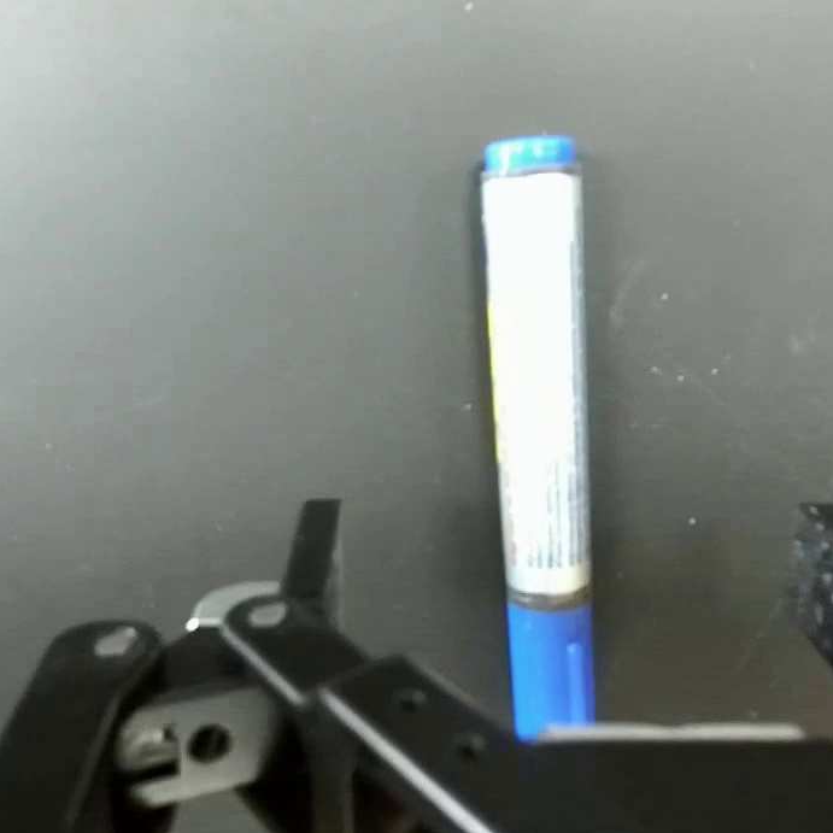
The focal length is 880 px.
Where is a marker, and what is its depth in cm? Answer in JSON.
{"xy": [537, 374], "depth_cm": 17.6}
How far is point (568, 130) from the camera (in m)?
0.177
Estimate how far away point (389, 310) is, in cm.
18.7
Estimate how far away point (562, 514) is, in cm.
18.4
